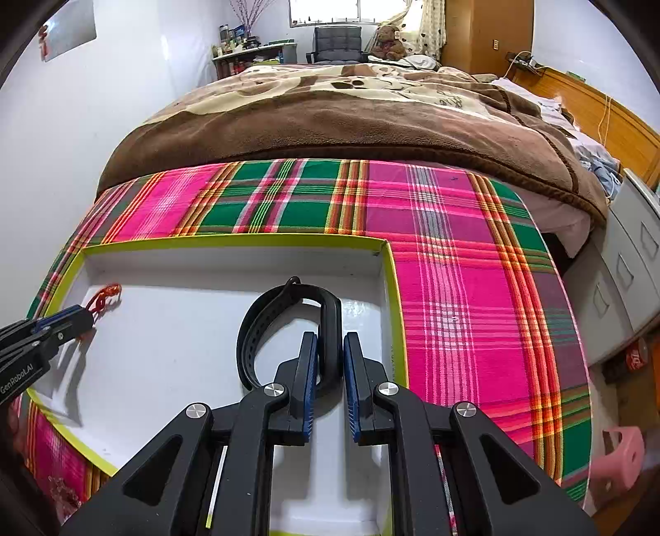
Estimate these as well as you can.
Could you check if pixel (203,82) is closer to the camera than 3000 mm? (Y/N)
Y
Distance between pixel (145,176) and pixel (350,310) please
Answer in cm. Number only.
36.6
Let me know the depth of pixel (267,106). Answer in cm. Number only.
55.8
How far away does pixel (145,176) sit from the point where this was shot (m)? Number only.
0.290
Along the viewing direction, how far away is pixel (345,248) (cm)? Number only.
14.5
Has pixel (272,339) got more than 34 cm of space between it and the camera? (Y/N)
N
